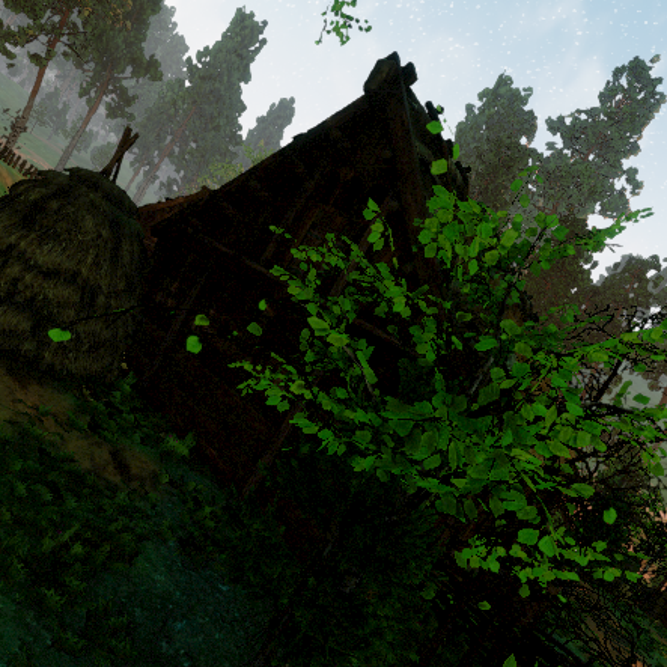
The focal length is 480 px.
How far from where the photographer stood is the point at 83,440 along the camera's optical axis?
666cm

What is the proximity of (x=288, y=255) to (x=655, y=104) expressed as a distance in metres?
94.0

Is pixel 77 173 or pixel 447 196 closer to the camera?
pixel 447 196

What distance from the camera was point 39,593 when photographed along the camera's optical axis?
3964mm

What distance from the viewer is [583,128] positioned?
81251mm

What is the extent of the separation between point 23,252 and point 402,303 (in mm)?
6360

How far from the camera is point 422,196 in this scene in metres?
7.93

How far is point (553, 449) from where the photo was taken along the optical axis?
2.48 meters

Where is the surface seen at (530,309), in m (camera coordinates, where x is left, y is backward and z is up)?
(-6.96, -17.50, 0.75)

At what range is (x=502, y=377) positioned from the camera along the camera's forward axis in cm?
182

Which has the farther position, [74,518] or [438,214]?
[74,518]

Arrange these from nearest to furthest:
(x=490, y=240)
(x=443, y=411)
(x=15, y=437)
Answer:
1. (x=443, y=411)
2. (x=490, y=240)
3. (x=15, y=437)

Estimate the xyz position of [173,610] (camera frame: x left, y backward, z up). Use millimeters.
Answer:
(1690, -4745, -2932)

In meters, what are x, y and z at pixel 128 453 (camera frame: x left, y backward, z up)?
(3.16, -7.17, -1.87)

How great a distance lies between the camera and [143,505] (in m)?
6.24

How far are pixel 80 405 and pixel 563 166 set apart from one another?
254ft

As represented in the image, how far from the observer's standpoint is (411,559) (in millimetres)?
3414

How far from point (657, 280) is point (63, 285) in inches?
2852

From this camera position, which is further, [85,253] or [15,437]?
[85,253]

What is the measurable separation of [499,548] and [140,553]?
12.7 feet

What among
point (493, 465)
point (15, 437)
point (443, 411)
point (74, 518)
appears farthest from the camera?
point (15, 437)

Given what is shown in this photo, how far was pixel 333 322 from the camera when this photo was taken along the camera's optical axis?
458 cm

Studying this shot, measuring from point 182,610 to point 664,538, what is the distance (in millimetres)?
24994
